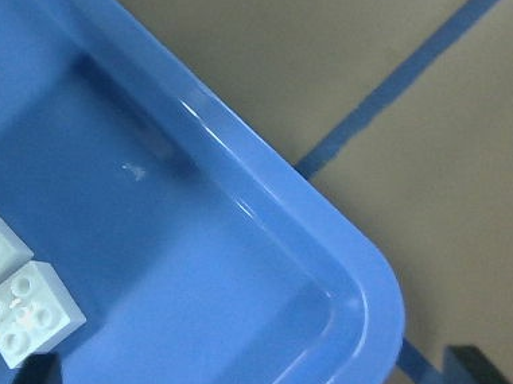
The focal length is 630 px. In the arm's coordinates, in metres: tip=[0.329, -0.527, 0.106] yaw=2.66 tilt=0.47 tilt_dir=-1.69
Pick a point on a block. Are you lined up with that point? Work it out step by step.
Block: at (30, 313)
Where the gripper would land: (279, 358)
Gap right in the image ≈ -0.101 m
Gap up in the image ≈ 0.020 m
Image right, in the arm's axes = (cos(yaw), sin(yaw)) = (cos(2.66), sin(2.66)) = (-0.886, 0.463)
Image up, in the arm's axes = (-sin(yaw), cos(yaw)) = (-0.463, -0.886)
Move = gap right * image right + gap up * image up = -0.101 * (-0.886, 0.463) + 0.020 * (-0.463, -0.886) = (0.080, -0.064) m
Goal = tip + move = (0.329, -0.527) + (0.080, -0.064) = (0.409, -0.591) m
Distance to move = sqrt(0.080^2 + (-0.064)^2) = 0.102 m
Lined up (within 0.02 m)? 0.102 >= 0.02, so no
